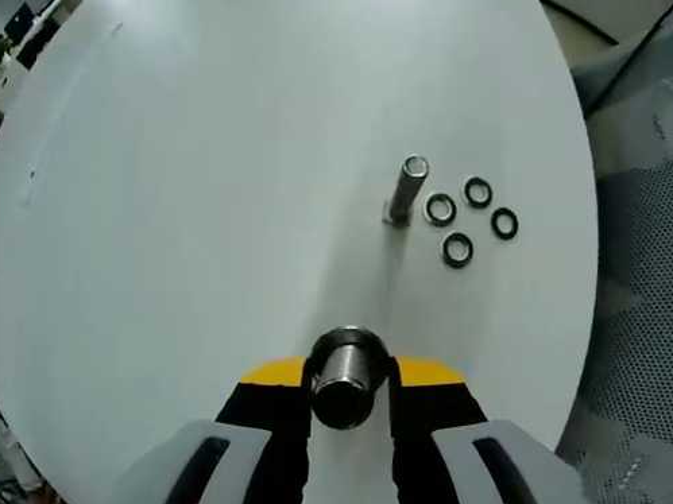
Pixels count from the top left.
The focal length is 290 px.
<question>How much distance separates the camera from point x=480, y=85?
(a) 1.8 cm (b) 3.8 cm (c) 7.8 cm (d) 16.2 cm</question>
<answer>(d) 16.2 cm</answer>
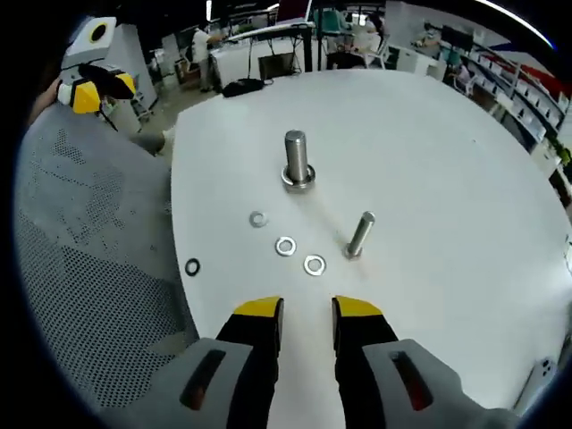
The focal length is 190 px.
<question>How much distance separates the camera from point x=402, y=249?
(a) 16.1 cm (b) 30.7 cm (c) 111.5 cm (d) 58.5 cm</question>
<answer>(a) 16.1 cm</answer>
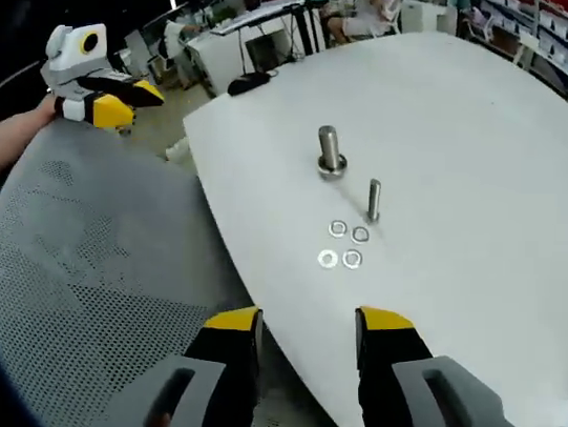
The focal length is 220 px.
<question>How much distance separates the camera from point x=346, y=54?
(a) 50.1 cm (b) 97.0 cm</question>
<answer>(a) 50.1 cm</answer>
